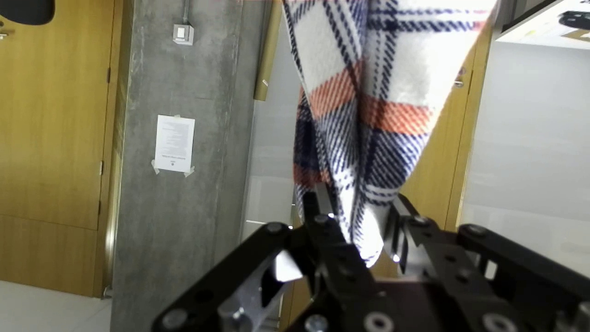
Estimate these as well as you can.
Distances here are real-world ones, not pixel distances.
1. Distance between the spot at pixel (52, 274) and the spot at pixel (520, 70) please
140.2in
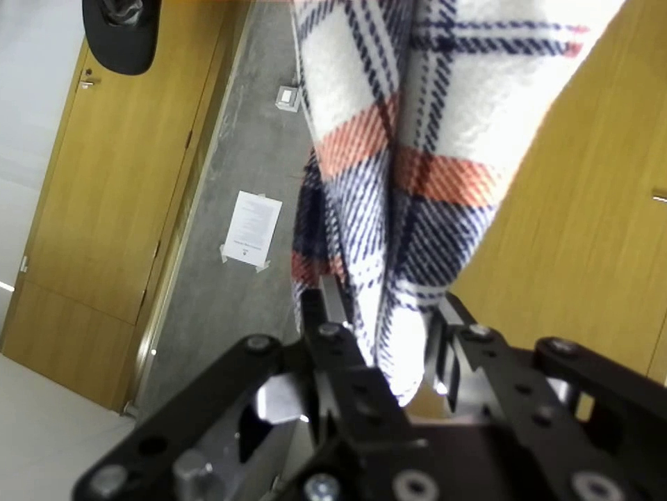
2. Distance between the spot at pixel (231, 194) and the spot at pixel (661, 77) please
73.8in
